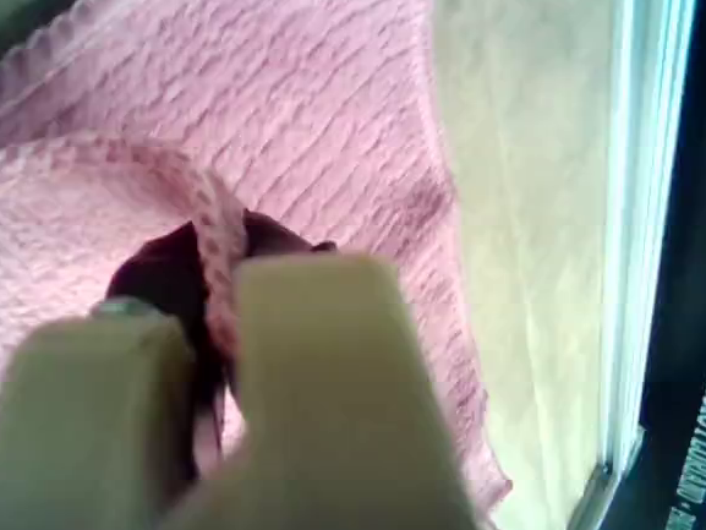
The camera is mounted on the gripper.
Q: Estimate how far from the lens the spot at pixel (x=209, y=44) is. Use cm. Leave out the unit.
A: 10.5
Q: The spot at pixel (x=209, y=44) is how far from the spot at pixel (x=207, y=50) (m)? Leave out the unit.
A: 0.001
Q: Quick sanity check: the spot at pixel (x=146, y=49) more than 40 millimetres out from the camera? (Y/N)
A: Y
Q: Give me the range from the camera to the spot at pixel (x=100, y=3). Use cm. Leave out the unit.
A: 8.7
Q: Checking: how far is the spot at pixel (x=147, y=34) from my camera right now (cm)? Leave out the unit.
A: 9.5
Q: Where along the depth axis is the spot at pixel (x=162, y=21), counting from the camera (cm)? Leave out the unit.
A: 9.6
